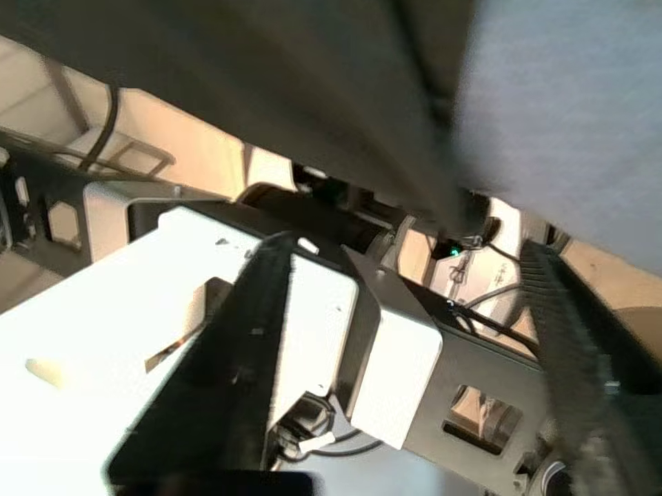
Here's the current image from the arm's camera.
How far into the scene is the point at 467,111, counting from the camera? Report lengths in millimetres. The depth is 157 mm.
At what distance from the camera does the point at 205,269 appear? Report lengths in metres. Somewhere near 0.365 m.
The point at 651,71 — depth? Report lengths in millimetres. 117 mm.
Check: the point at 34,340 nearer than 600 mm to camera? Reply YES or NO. YES
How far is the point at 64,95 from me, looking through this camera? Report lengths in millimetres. The point at 64,95 sits about 1091 mm away.
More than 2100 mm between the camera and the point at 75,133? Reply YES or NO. NO
